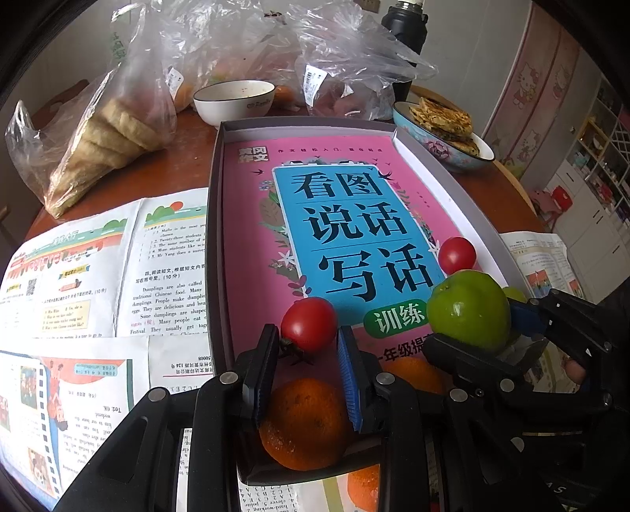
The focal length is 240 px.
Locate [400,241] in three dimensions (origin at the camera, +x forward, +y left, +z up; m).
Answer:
(0.186, -0.073, 0.023)

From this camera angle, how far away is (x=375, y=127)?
26.9 centimetres

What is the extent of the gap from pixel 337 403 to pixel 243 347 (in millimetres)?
64

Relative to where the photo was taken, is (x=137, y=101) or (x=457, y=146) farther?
(x=457, y=146)

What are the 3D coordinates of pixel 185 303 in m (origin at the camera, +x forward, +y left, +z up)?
(0.148, 0.085, -0.023)

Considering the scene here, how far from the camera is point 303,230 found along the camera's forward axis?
0.180 m

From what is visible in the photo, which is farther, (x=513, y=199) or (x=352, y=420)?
(x=513, y=199)

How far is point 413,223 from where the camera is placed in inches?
7.88

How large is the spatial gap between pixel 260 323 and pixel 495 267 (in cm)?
20.2

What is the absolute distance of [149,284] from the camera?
15.1cm

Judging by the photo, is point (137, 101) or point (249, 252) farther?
point (137, 101)

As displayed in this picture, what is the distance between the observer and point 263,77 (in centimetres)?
30.6

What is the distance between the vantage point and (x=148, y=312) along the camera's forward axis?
140 mm

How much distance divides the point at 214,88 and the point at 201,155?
141 millimetres

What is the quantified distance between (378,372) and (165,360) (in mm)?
124

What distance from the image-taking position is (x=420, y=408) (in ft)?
0.215

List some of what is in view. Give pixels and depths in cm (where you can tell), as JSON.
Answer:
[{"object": "small red tomato", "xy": [309, 324], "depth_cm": 11.3}, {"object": "tray", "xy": [215, 244]}, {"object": "orange", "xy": [305, 423], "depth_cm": 7.9}, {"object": "printed sheets", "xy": [79, 276]}]

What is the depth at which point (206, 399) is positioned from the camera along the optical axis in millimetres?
66
